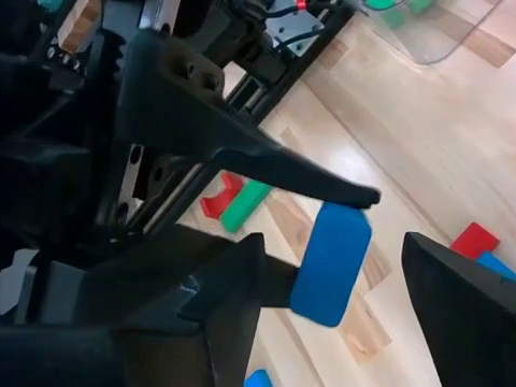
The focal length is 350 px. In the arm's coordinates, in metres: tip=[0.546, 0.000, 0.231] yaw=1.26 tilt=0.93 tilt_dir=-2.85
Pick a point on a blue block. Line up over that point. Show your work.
Blue block: at (340, 234)
Going straight down, the gripper lands at: (342, 250)
Gap right in the picture ≈ 0.008 m
Gap up in the picture ≈ 0.001 m
Picture right, in the arm's axes = (cos(yaw), sin(yaw)) = (cos(1.26), sin(1.26)) = (0.306, 0.952)
Picture up, in the arm's axes = (-sin(yaw), cos(yaw)) = (-0.952, 0.306)
Move = gap right × picture right + gap up × picture up = 0.008 × (0.306, 0.952) + 0.001 × (-0.952, 0.306) = (0.001, 0.008) m
Target = tip + move = (0.546, 0.000) + (0.001, 0.008) = (0.547, 0.008) m
Distance to move = √(0.001² + 0.008²) = 0.008 m
Lined up to begin with (within 0.02 m)? 0.008 < 0.02, so yes
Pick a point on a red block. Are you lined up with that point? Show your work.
Red block: at (476, 242)
Going straight down, the gripper lands at: (342, 250)
Gap right in the picture ≈ -0.005 m, after correcting for the viewing angle (in raw pixels, the point is right of the landing spot)
Gap up in the picture ≈ 0.041 m
Picture right, in the arm's axes = (cos(yaw), sin(yaw)) = (cos(1.26), sin(1.26)) = (0.306, 0.952)
Picture up, in the arm's axes = (-sin(yaw), cos(yaw)) = (-0.952, 0.306)
Move = gap right × picture right + gap up × picture up = -0.005 × (0.306, 0.952) + 0.041 × (-0.952, 0.306) = (-0.041, 0.008) m
Target = tip + move = (0.546, 0.000) + (-0.041, 0.008) = (0.505, 0.008) m
Distance to move = √((-0.041)² + 0.008²) = 0.042 m
Lined up (within 0.02 m)? 0.042 ≥ 0.02, so no
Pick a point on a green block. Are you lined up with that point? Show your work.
Green block: at (252, 195)
Going straight down, the gripper lands at: (342, 250)
Gap right in the picture ≈ -0.260 m
Gap up in the picture ≈ 0.135 m
Picture right, in the arm's axes = (cos(yaw), sin(yaw)) = (cos(1.26), sin(1.26)) = (0.306, 0.952)
Picture up, in the arm's axes = (-sin(yaw), cos(yaw)) = (-0.952, 0.306)
Move = gap right × picture right + gap up × picture up = -0.260 × (0.306, 0.952) + 0.135 × (-0.952, 0.306) = (-0.208, -0.206) m
Target = tip + move = (0.546, 0.000) + (-0.208, -0.206) = (0.338, -0.206) m
Distance to move = √((-0.208)² + (-0.206)²) = 0.293 m
Lined up (within 0.02 m)? 0.293 ≥ 0.02, so no
